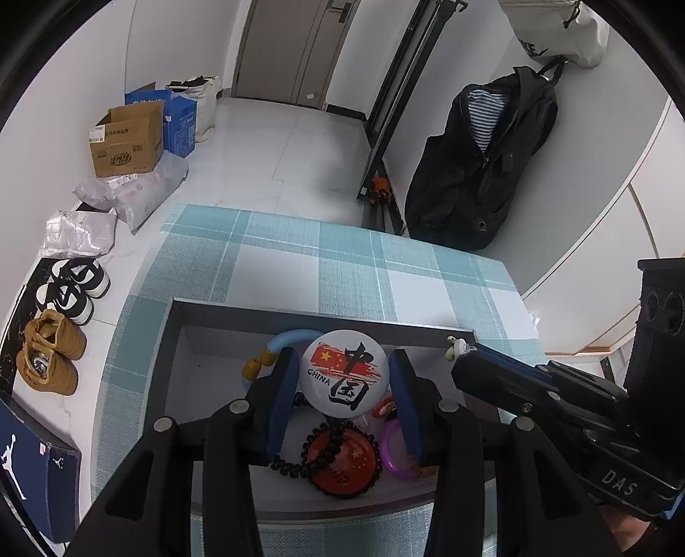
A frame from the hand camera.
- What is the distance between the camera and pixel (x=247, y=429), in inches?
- about 2.7 inches
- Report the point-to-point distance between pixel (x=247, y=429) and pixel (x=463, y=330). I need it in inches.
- about 5.5 inches
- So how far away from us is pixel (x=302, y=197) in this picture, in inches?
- about 40.5 inches
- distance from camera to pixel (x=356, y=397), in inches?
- about 4.4 inches
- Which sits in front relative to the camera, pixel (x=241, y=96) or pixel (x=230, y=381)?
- pixel (x=230, y=381)
